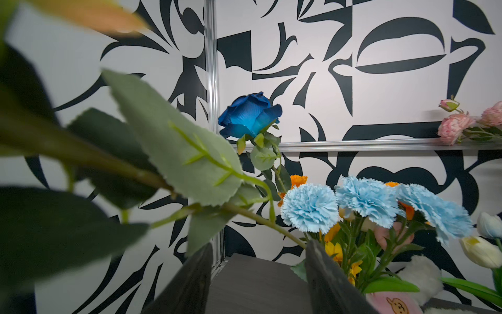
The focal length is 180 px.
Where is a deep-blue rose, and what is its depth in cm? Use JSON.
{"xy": [250, 113], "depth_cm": 20.0}
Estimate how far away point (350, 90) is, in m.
0.55
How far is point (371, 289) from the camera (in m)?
0.25
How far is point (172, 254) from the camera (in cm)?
50.6
